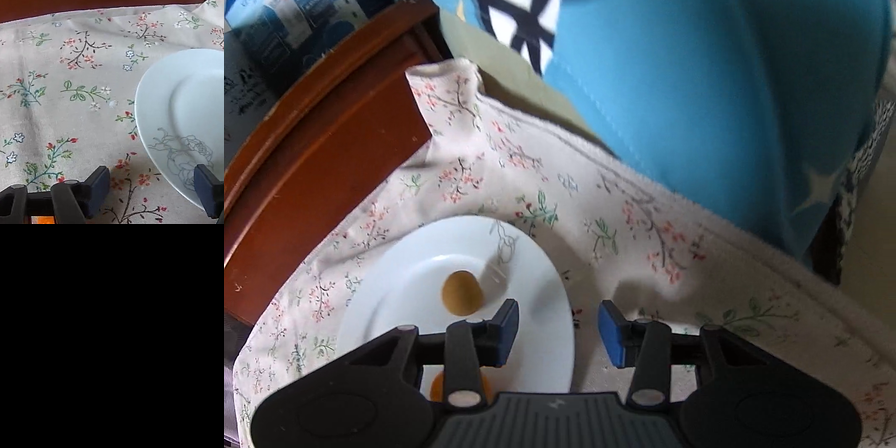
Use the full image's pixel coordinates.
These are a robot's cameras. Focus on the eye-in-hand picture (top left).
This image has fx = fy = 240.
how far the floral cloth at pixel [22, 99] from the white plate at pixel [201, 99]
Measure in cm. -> About 17.1 centimetres apart.
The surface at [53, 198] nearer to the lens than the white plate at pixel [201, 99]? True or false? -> true
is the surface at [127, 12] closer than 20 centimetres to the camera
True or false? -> false
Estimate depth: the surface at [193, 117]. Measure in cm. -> That's 21.2 centimetres.
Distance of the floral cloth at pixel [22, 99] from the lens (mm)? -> That's 214 millimetres.
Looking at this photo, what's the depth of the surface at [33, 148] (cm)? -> It's roughly 18.5 centimetres from the lens.
